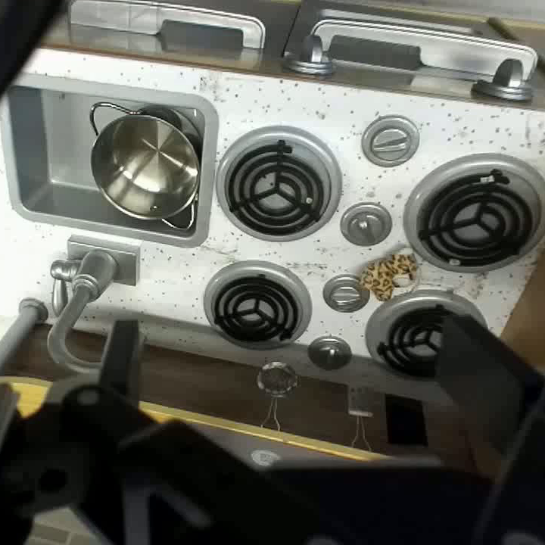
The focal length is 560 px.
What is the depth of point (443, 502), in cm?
9.0
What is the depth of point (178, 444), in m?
0.096
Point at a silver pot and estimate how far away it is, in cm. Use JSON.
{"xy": [145, 166], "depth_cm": 63.9}
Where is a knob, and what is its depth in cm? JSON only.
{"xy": [347, 292], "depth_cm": 66.0}
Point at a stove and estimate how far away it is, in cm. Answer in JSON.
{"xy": [328, 253], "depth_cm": 63.8}
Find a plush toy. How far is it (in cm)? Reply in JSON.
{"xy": [390, 275], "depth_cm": 61.4}
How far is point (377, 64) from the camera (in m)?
0.607
